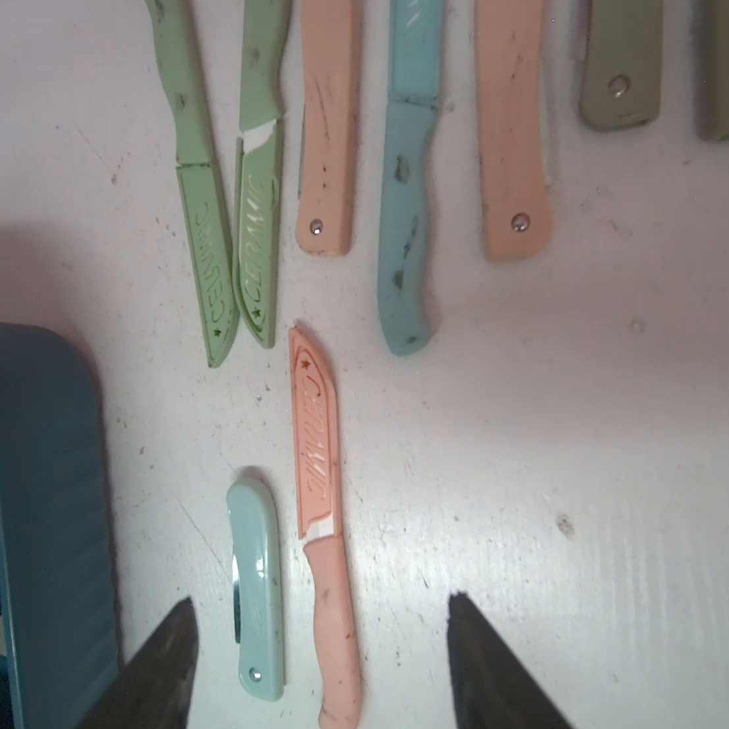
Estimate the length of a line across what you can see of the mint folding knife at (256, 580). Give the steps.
Actual size ≈ 10.2 cm
Edge pixels: (250, 475), (264, 699)
Size in the image = sqrt((264 - 250)^2 + (699 - 475)^2) = 224 px
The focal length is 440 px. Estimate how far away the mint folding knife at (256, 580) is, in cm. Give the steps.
Depth = focal length * actual size / size in the image = 440 * 10.2 / 224 = 20.0 cm
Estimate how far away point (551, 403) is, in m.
0.166
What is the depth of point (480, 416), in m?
0.175
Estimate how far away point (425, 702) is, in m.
0.192
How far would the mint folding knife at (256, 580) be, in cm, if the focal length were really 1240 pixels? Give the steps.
Depth = focal length * actual size / size in the image = 1240 * 10.2 / 224 = 56.5 cm
